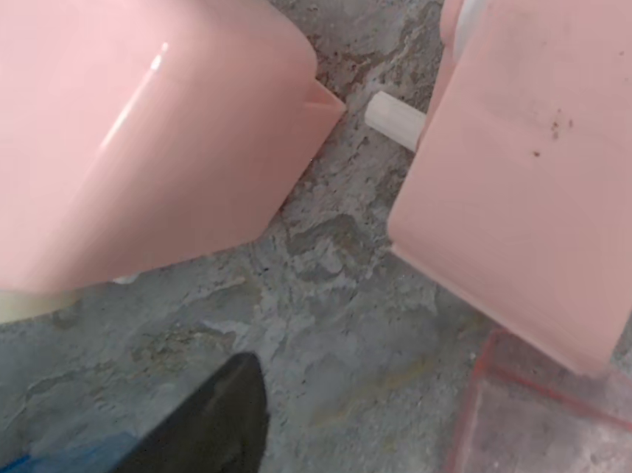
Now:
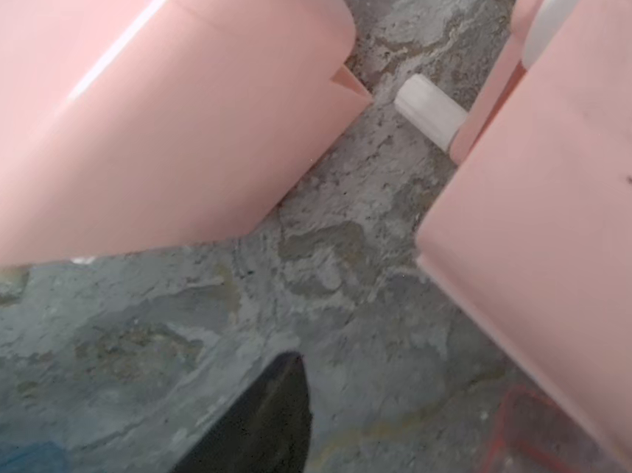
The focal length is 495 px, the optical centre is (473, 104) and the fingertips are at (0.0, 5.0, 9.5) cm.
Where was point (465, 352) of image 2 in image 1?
[451, 306]
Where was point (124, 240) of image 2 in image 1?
[158, 258]
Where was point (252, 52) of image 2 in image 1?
[231, 97]
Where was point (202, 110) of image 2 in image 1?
[200, 148]
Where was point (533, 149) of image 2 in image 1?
[458, 142]
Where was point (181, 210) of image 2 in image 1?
[201, 226]
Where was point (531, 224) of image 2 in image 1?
[463, 200]
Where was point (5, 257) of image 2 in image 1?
[70, 283]
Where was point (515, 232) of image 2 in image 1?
[452, 207]
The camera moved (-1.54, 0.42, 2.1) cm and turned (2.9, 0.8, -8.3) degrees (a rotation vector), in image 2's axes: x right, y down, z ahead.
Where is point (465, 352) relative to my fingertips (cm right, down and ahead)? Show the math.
Same point in image 1: (451, 306)
Lens distortion: small
Corrected for the turn = (451, 306) rotated by (-2.9, -0.8, 8.3) degrees = (412, 330)
Shift in x = 412 - 465 = -53 px
Pixels from centre = 412 - 473 = -61 px
Depth = (focal length * move right - pixels from centre * move ahead) / shift = (495 * (-1.54) - (-61) * 2.1) / (-53) = (-762.3 - (-128.1)) / (-53) = -634.2 / (-53) = 12.0 cm
Right of the camera ≈ -0.2 cm
Down from the camera ≈ 5.6 cm
Offset = (right, down, depth) - fingertips = (-0.2, 5.6, 12.0) - (0.0, 5.0, 9.5) = (-0.2, 0.6, 2.5) cm
If I closed now, would that point be between the fingertips? no
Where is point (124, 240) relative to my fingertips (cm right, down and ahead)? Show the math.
Same point in image 1: (158, 258)
Lens distortion: small
Corrected for the turn = (158, 258) rotated by (-2.9, -0.8, 8.3) degrees = (122, 238)
Shift in x = 122 - 124 = -2 px, too small to triangulate
Estimated depth ≈ 9.3 cm
Right of the camera ≈ -6.5 cm
Down from the camera ≈ 2.4 cm
Offset = (right, down, depth) - fingertips = (-6.5, 2.4, 9.3) - (0.0, 5.0, 9.5) = (-6.5, -2.6, -0.2) cm
If I closed now, would that point be between the fingertips? no
